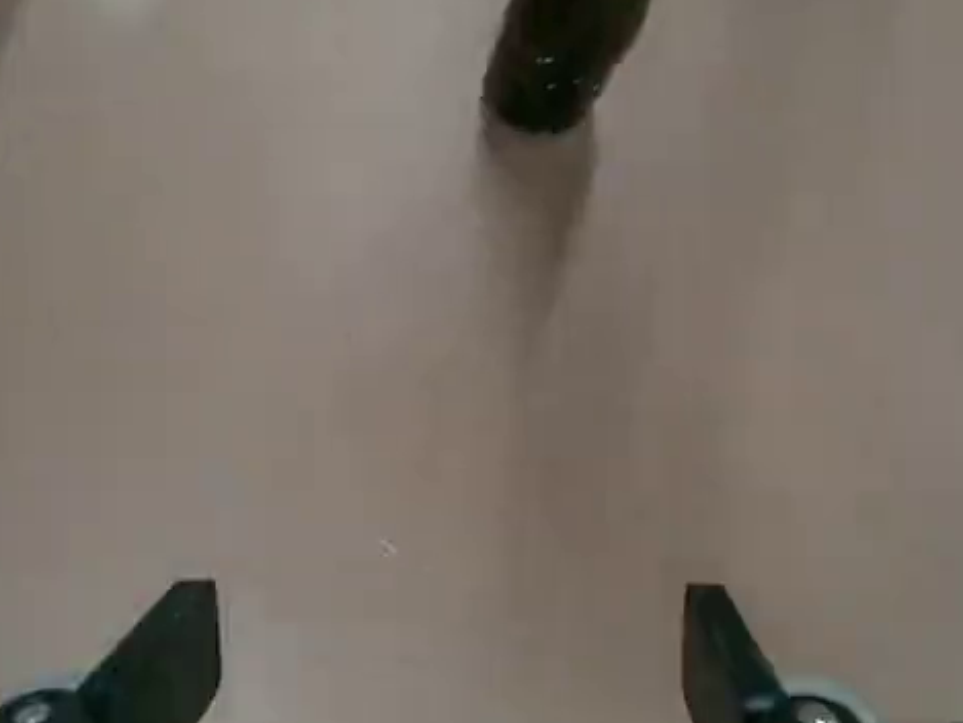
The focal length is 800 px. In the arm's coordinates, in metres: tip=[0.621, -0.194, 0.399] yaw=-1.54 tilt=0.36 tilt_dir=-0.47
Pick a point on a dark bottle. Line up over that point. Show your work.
Dark bottle: at (580, 3)
Spot straight below the gripper: (392, 519)
Error right in the picture ≈ 0.097 m
Error up in the picture ≈ 0.302 m
Picture right, in the arm's axes = (cos(yaw), sin(yaw)) = (cos(-1.54), sin(-1.54)) = (0.031, -1.000)
Picture up, in the arm's axes = (-sin(yaw), cos(yaw)) = (1.000, 0.031)
Move = error right · picture right + error up · picture up = 0.097 · (0.031, -1.000) + 0.302 · (1.000, 0.031) = (0.305, -0.088) m
Goal = tip + move = (0.621, -0.194) + (0.305, -0.088) = (0.926, -0.282) m
Length of the move = √(0.305² + (-0.088)²) = 0.317 m
Already lined up (within 0.02 m)? 0.317 ≥ 0.02, so no
